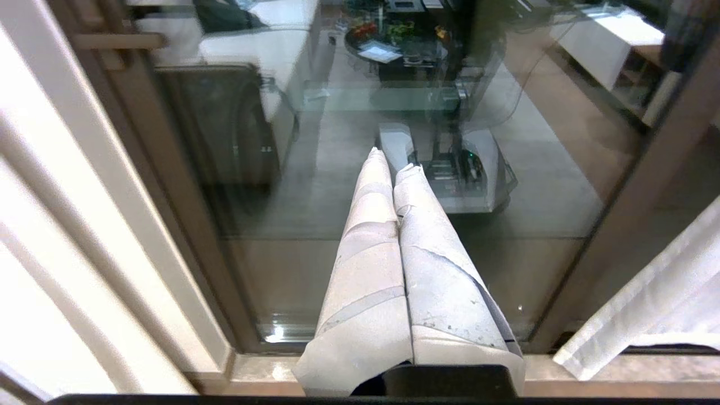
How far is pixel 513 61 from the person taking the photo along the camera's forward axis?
0.534m

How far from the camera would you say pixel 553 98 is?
22.80 inches

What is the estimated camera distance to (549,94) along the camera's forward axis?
574mm

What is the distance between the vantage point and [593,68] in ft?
1.780

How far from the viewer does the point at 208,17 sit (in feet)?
1.484

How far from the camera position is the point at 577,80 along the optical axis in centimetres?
55.6
